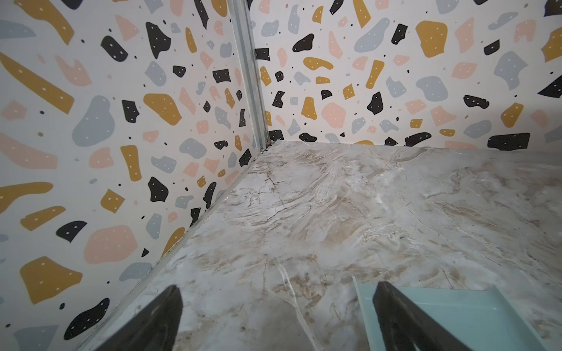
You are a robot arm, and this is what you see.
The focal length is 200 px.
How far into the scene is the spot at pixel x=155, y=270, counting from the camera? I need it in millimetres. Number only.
287
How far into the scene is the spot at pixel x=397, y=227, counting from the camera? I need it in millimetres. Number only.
265
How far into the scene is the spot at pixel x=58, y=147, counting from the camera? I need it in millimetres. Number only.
223
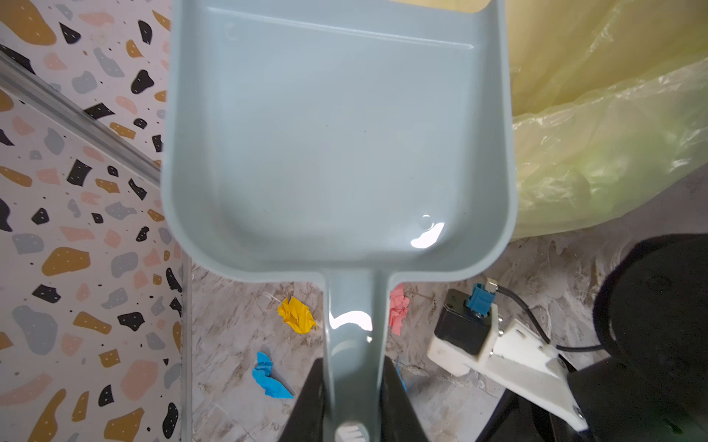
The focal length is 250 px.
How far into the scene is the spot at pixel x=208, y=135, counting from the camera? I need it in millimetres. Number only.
95
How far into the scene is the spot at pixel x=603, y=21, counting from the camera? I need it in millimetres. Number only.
205
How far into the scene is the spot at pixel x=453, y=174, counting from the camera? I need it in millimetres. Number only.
110
